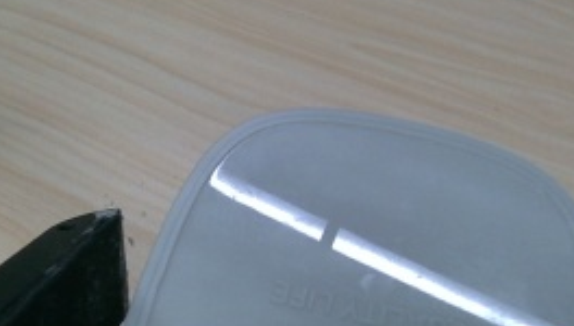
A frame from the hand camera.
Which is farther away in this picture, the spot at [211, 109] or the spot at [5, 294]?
The spot at [211, 109].

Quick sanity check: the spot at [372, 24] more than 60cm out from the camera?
Nope.

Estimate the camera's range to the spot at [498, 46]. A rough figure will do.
25cm.

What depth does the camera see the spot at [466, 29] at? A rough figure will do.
25cm.

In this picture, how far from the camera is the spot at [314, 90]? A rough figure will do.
24cm.

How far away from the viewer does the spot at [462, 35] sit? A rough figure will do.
25cm.

